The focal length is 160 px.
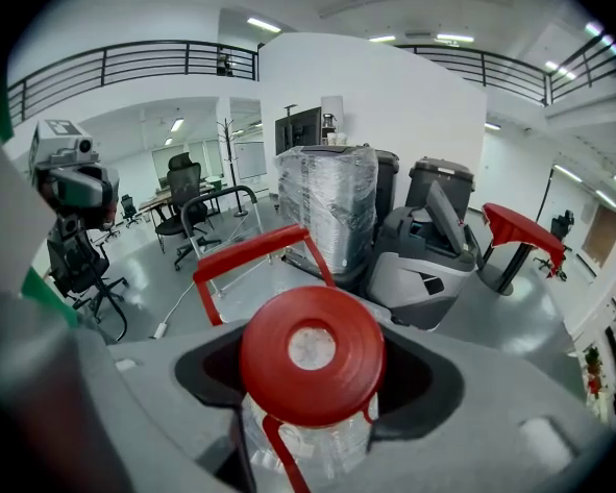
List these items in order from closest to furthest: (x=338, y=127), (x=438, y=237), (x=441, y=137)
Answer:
(x=438, y=237) < (x=441, y=137) < (x=338, y=127)

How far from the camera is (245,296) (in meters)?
1.04

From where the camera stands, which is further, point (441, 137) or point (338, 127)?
point (338, 127)

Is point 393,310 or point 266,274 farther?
point 266,274

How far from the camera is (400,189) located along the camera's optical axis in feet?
6.33

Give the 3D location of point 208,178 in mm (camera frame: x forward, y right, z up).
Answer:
(7057, -5125, 3478)

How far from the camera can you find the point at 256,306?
3.181 ft

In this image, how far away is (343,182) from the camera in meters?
0.86

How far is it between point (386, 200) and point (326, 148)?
3.205ft

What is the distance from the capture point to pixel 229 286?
111.1 centimetres

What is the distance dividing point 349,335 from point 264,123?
417.4cm

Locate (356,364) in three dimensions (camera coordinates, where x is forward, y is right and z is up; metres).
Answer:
(0.073, 0.026, -0.065)

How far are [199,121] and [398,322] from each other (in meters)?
6.73

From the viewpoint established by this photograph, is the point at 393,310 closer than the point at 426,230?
No

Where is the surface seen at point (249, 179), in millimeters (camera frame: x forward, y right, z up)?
(3868, -1551, 1760)

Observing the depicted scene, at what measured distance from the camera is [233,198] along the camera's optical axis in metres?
3.37

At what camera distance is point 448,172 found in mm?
906

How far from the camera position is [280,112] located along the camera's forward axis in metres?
2.55

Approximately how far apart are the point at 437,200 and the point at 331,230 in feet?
2.01

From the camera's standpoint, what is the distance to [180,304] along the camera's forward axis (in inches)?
45.91

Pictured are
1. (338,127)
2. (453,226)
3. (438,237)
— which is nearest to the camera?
(453,226)

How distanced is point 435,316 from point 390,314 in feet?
0.89

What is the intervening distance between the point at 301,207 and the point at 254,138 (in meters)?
7.02
